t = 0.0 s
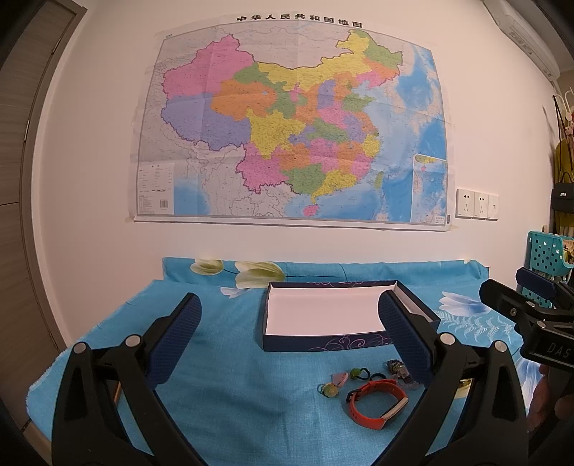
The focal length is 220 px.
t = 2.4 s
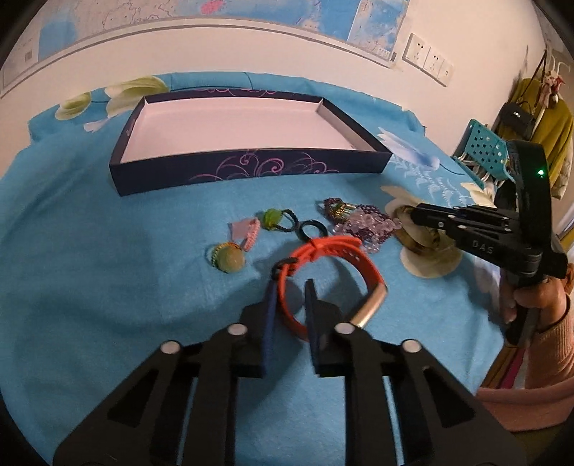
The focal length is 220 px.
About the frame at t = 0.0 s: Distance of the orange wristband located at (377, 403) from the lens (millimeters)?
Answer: approx. 178 mm
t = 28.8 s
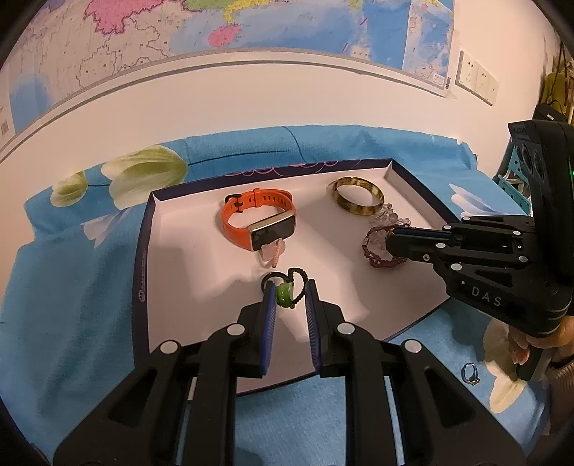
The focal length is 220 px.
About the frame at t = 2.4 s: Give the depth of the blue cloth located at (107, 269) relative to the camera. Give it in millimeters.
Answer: approx. 105 mm
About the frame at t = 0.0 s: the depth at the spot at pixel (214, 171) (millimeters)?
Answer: approx. 510 mm
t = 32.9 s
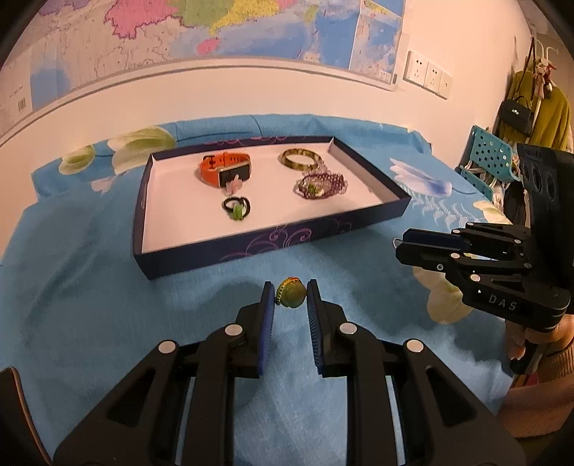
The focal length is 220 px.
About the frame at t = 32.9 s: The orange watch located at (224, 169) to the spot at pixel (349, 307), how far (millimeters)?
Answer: approx. 191 mm
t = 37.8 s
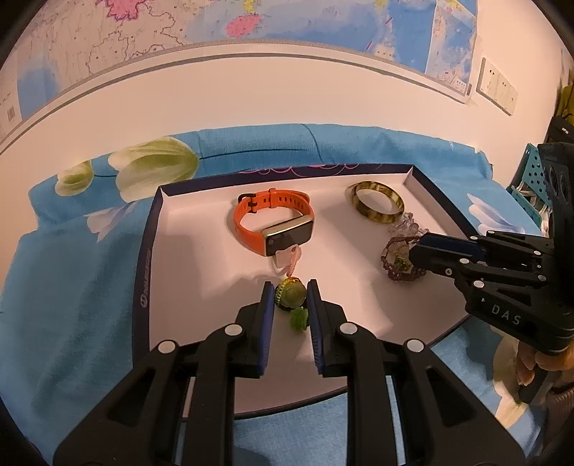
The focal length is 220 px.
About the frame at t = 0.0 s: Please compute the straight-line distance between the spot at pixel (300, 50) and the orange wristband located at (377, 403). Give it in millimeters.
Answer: approx. 736 mm
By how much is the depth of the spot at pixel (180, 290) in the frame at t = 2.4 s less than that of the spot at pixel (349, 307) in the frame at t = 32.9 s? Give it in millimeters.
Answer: 49 mm
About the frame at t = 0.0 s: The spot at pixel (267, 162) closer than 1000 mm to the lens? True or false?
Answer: true
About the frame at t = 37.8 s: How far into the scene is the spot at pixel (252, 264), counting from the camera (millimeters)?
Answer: approx. 162 mm
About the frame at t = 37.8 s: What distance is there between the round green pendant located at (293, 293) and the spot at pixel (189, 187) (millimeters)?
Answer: approx. 138 mm
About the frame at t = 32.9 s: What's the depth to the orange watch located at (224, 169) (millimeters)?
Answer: approx. 235 mm
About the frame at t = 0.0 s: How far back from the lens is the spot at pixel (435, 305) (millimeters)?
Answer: approx. 379 mm
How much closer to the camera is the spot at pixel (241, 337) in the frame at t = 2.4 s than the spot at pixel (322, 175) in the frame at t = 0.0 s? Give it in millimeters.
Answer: 438 mm
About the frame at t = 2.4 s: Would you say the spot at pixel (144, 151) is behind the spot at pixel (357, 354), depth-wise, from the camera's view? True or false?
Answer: true
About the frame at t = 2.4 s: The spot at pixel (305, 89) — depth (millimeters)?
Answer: approx. 372 mm
